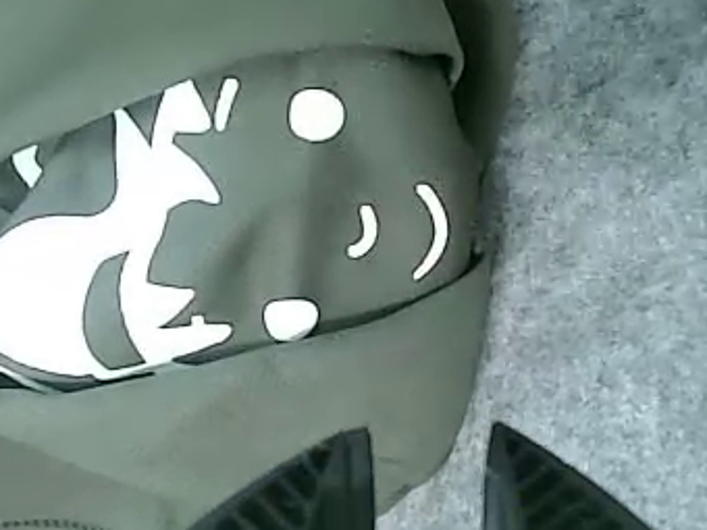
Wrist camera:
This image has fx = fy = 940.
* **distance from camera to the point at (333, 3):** 169 mm
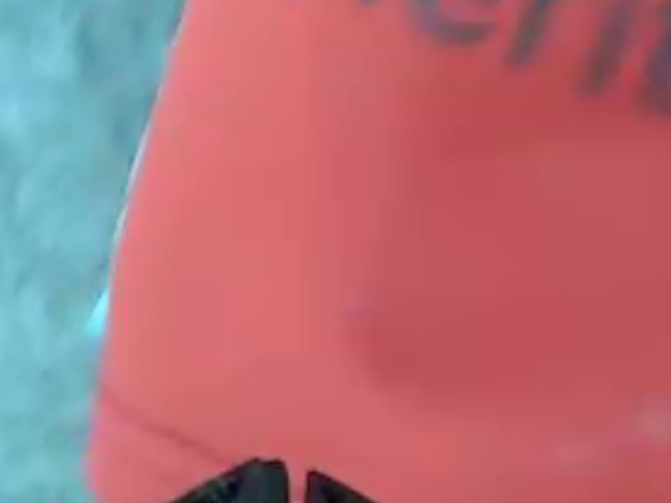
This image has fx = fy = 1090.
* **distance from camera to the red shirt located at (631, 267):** 160 mm
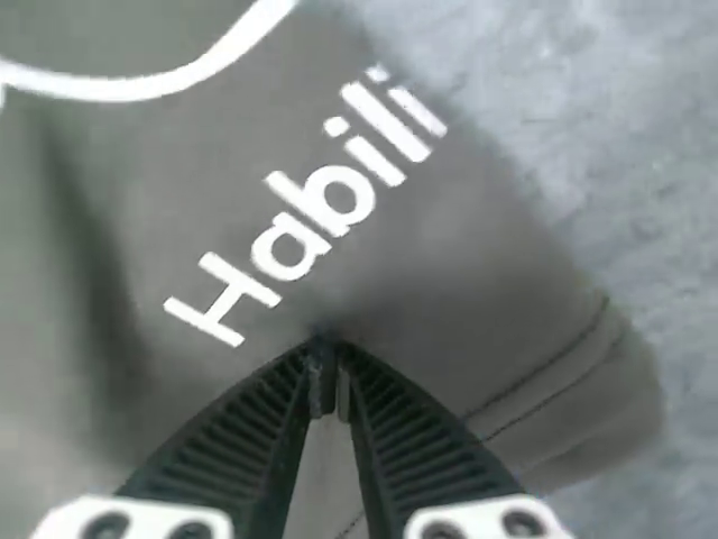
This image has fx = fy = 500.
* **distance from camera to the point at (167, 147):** 106 mm
